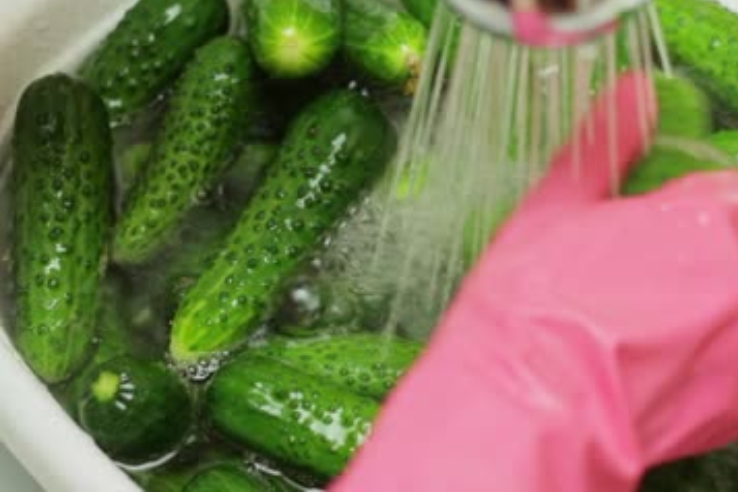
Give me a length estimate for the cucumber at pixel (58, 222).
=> 110 mm
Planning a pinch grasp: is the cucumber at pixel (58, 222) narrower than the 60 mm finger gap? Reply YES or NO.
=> YES
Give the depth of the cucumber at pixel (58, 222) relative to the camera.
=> 861 mm
